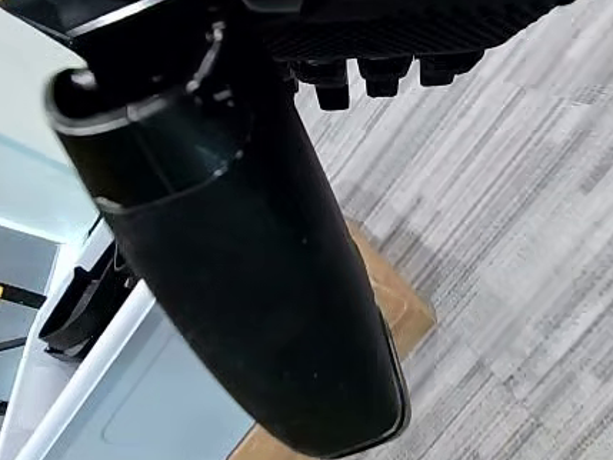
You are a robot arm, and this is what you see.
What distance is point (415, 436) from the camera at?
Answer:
Approximately 669 mm.
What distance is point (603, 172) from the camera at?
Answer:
Approximately 607 mm.
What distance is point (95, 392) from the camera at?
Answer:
Approximately 532 mm.
